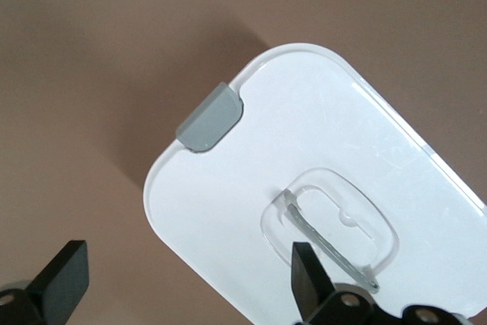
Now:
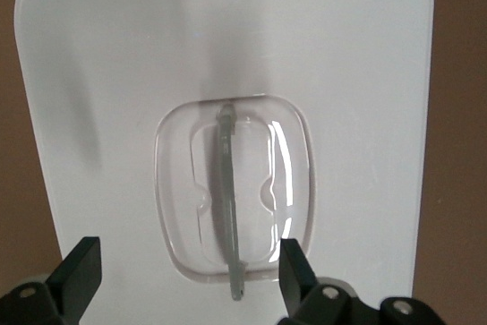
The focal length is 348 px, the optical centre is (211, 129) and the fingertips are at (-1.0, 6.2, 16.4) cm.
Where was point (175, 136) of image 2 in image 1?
[272, 227]
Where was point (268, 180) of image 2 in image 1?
[339, 212]
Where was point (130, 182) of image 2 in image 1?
[268, 267]
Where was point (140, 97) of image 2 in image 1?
[240, 222]
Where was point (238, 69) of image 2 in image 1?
[277, 172]
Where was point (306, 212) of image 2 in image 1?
[378, 213]
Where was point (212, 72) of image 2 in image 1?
[266, 185]
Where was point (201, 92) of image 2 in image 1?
[269, 197]
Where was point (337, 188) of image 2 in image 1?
[381, 187]
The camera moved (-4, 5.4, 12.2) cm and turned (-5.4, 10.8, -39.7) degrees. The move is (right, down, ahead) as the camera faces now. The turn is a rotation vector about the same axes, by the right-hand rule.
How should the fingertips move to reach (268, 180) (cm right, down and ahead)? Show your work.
Match in image 1: (339, 212)
Lens distortion: small
Corrected for the turn = (339, 212) rotated by (5.4, -10.8, 39.7) degrees = (205, 216)
Shift in x = 205 - 268 = -63 px
Pixels from centre = 205 - 211 = -6 px
Depth = (focal length * move right - pixels from centre * move ahead) / shift = (348 * (-4) - (-6) * 12.2) / (-63) = (-1392 - (-73.2)) / (-63) = -1318.8 / (-63) = 20.9 cm
Right of the camera = (x - centre x) * depth / focal length = (268 - 211) * 20.9 / 348 = 3.4 cm
Down from the camera = (y - centre y) * depth / focal length = (180 - 129) * 20.9 / 348 = 3.1 cm
From the fingertips = (right, down, depth) - fingertips = (3.4, 3.1, 20.9) - (-1.0, 6.2, 16.4) = (4.4, -3.1, 4.5) cm
Between the fingers? no
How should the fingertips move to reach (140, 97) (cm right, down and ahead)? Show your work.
Match in image 1: (240, 222)
Lens distortion: small
Corrected for the turn = (240, 222) rotated by (5.4, -10.8, 39.7) degrees = (124, 167)
Shift in y = 167 - 97 = 70 px
Pixels from centre = 167 - 129 = 38 px
Depth = (focal length * move down - pixels from centre * move ahead) / shift = (348 * 5.4 - 38 * 12.2) / 70 = (1879.2 - 463.6) / 70 = 1415.6 / 70 = 20.2 cm
Right of the camera = (x - centre x) * depth / focal length = (140 - 211) * 20.2 / 348 = -4.1 cm
Down from the camera = (y - centre y) * depth / focal length = (97 - 129) * 20.2 / 348 = -1.9 cm
From the fingertips = (right, down, depth) - fingertips = (-4.1, -1.9, 20.2) - (-1.0, 6.2, 16.4) = (-3.1, -8.1, 3.8) cm
Between the fingers? no
